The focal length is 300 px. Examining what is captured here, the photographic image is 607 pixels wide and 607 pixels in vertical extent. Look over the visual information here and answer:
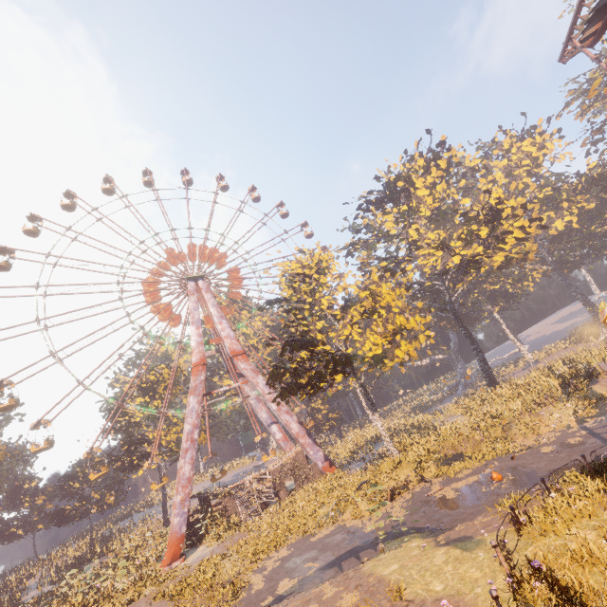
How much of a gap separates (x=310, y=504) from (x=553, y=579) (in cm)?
2108

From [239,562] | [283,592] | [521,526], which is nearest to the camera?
[521,526]

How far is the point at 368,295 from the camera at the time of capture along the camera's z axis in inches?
941

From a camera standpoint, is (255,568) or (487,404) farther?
(487,404)

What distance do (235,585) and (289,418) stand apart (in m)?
16.5

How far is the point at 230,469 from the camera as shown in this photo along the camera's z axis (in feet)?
236

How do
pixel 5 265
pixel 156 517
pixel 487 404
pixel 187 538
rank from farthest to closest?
pixel 156 517
pixel 5 265
pixel 487 404
pixel 187 538

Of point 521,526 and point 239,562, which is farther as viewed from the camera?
point 239,562

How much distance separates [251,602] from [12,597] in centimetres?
3630

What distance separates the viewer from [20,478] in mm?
49719

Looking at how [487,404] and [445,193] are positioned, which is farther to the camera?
[445,193]

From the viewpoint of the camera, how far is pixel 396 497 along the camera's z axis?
19281 mm

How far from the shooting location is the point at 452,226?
188ft

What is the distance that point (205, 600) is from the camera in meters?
14.6

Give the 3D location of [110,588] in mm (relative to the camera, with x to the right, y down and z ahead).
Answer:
(-12719, 18781, 20000)

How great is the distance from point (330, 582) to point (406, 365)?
206 ft

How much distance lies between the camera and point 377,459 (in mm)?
30328

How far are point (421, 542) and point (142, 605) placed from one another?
16520 mm

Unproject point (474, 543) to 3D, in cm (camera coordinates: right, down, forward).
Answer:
(567, 797, 1005)

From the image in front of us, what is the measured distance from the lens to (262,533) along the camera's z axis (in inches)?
913

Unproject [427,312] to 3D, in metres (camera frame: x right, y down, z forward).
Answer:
(17.71, 1.29, 43.44)

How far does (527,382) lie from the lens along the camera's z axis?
2814 cm

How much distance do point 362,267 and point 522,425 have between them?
27044 millimetres
